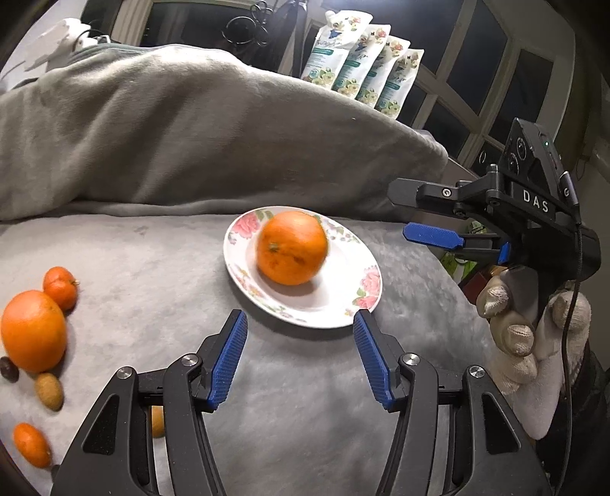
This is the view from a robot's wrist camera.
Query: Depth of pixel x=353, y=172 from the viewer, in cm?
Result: Approximately 35.3 cm.
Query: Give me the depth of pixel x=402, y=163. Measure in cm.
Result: Approximately 37.0 cm.
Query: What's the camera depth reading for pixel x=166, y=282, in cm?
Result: Approximately 20.1 cm.
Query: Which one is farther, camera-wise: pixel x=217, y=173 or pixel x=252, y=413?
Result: Pixel x=217, y=173.
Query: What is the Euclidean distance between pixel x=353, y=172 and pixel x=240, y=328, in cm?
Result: Approximately 31.7 cm.
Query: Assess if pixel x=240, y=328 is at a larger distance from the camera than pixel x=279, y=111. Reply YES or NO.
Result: NO.
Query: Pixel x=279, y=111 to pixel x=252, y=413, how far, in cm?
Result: Approximately 30.6 cm.
